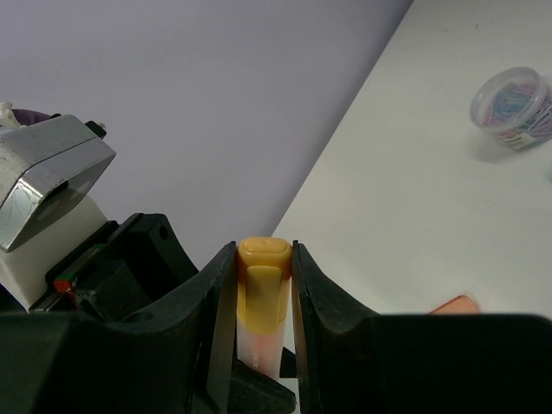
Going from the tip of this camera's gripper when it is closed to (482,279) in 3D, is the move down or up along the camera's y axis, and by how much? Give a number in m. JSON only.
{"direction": "down", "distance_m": 0.040}

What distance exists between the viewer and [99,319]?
0.136 metres

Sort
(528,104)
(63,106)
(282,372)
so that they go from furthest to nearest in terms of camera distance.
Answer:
1. (63,106)
2. (528,104)
3. (282,372)

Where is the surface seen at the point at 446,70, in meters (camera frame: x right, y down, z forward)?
(0.222, -0.183, 0.445)

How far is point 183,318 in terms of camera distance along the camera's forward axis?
0.073 meters

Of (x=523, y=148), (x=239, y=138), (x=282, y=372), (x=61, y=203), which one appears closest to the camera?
(x=61, y=203)

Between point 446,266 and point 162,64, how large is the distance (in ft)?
1.509

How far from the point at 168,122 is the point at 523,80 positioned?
44.8cm

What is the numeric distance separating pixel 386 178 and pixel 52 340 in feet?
1.458

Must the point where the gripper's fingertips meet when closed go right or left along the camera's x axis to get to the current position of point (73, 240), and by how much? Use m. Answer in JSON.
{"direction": "left", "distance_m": 0.085}

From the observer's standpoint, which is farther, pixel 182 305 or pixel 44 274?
pixel 44 274

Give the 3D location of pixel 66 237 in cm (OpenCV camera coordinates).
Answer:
(-9.1, 1.2, 14.7)

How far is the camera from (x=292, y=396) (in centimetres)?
18.1

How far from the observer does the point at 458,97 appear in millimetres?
405

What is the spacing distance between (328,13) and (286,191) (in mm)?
308

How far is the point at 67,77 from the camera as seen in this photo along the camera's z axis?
0.462 metres

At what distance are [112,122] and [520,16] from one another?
541mm

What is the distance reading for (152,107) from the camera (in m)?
0.512

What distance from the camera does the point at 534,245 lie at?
268mm

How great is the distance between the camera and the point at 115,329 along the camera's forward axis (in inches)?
1.62

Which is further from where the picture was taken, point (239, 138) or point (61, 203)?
point (239, 138)

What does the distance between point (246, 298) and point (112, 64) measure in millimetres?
465

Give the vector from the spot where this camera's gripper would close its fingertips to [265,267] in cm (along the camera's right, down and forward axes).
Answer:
(0.0, 0.4, -1.3)

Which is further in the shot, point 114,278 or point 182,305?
point 114,278

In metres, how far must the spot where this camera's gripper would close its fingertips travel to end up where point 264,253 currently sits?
0.013

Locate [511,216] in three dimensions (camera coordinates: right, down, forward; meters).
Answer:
(0.203, 0.006, 0.294)

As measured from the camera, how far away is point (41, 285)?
13.5 cm
